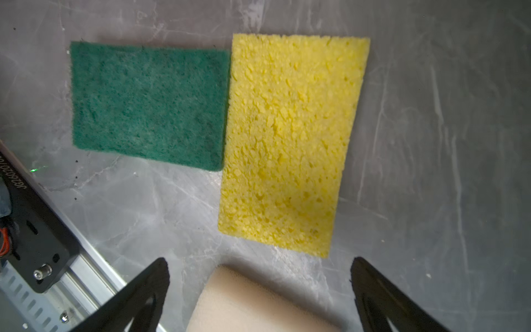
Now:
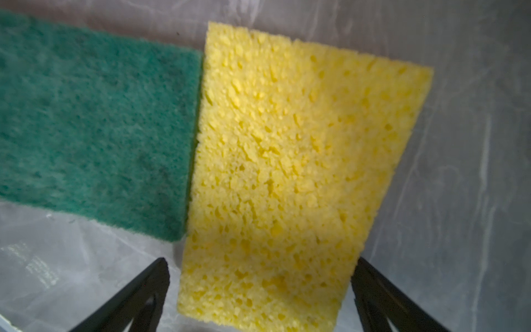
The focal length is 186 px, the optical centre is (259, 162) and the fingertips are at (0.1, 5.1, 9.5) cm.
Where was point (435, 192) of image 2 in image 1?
[402, 129]
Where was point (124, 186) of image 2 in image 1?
[186, 136]
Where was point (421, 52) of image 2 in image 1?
[371, 31]
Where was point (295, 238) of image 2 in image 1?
[294, 164]
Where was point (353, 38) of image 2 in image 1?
[323, 30]
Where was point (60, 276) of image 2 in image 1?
[139, 219]
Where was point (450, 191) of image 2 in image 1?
[414, 126]
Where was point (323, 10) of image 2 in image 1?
[302, 17]
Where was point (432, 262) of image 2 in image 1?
[412, 188]
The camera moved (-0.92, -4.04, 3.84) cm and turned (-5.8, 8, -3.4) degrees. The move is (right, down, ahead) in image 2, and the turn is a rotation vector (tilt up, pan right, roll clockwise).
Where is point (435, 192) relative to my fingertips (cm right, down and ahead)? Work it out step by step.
In image 1: (402, 129)
Lens distortion: small
With the camera's turn undone = (402, 129) rotated by (5.8, -8, 3.4) degrees = (369, 120)
Shift in y = 120 - 192 = -72 px
Pixels from centre = 120 - 162 = -42 px
Depth = (focal length * move down - pixels from centre * move ahead) / shift = (186 * (-4.04) - (-42) * 3.84) / (-72) = (-751.44 - (-161.28)) / (-72) = -590.16 / (-72) = 8.2 cm
Right of the camera = (x - centre x) * depth / focal length = (435 - 259) * 8.2 / 186 = 7.8 cm
Down from the camera = (y - centre y) * depth / focal length = (192 - 162) * 8.2 / 186 = 1.3 cm
From the fingertips = (right, down, depth) - fingertips = (7.8, 1.3, 8.2) - (0.1, 5.1, 9.5) = (7.7, -3.8, -1.3) cm
If I closed now, would that point be between the fingertips? no
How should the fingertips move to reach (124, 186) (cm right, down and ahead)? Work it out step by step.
In image 1: (186, 136)
Lens distortion: small
With the camera's turn undone = (186, 136) rotated by (5.8, -8, 3.4) degrees = (155, 108)
Shift in y = 108 - 186 = -78 px
Pixels from centre = 108 - 162 = -54 px
Depth = (focal length * move down - pixels from centre * move ahead) / shift = (186 * (-4.04) - (-54) * 3.84) / (-78) = (-751.44 - (-207.36)) / (-78) = -544.08 / (-78) = 7.0 cm
Right of the camera = (x - centre x) * depth / focal length = (124 - 259) * 7.0 / 186 = -5.1 cm
Down from the camera = (y - centre y) * depth / focal length = (186 - 162) * 7.0 / 186 = 0.9 cm
From the fingertips = (right, down, depth) - fingertips = (-5.1, 0.9, 7.0) - (0.1, 5.1, 9.5) = (-5.2, -4.2, -2.5) cm
If I closed now, would that point be between the fingertips? no
